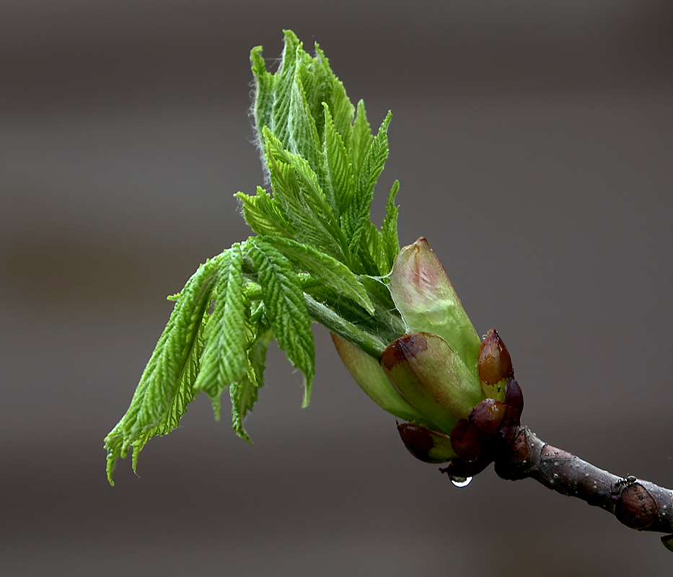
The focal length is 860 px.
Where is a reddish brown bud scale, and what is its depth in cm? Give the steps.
Position in the image: (431, 378)
Opposite edges: (392, 342), (469, 413)
Apparent size = √((469 - 392)² + (413 - 342)²) = 105 px
True size ≈ 1.8 cm
Distance from the camera = focal length · true size / apparent size = 860 · 1.8 / 105 = 14.7 cm
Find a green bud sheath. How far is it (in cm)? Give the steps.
Position in the image: (432, 301)
Opposite edges: (400, 251), (475, 372)
Apparent size = √((475 - 400)² + (372 - 251)²) = 142 px
True size ≈ 2.6 cm
Distance from the camera = focal length · true size / apparent size = 860 · 2.6 / 142 = 15.7 cm
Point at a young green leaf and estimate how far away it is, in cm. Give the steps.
Position in the image: (166, 371)
Opposite edges: (112, 484), (220, 257)
Apparent size = √((220 - 112)² + (484 - 257)²) = 251 px
True size ≈ 4.2 cm
Distance from the camera = focal length · true size / apparent size = 860 · 4.2 / 251 = 14.4 cm
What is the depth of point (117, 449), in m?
0.144
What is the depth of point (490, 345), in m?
0.156
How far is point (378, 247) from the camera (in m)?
0.164
